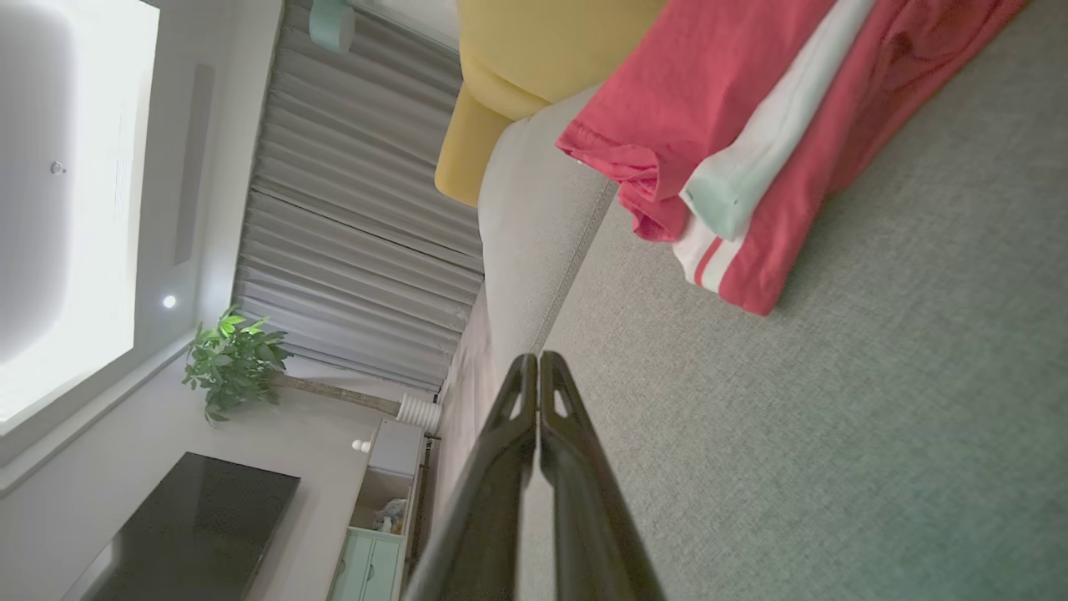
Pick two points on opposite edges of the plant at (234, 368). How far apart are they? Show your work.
Actual span ~ 71.9 cm
Edges: (220, 421), (246, 325)
Span in pixels = sqrt((246 - 220)**2 + (421 - 325)**2) = 99 px
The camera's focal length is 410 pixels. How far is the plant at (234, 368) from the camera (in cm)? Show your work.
Depth = focal length * actual span / span in pixels = 410 * 71.9 / 99 = 297.8 cm
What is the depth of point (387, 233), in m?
3.52
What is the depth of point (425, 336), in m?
3.96
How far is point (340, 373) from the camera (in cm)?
395.2
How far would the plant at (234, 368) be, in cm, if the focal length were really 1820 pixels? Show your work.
Depth = focal length * actual span / span in pixels = 1820 * 71.9 / 99 = 1321.8 cm
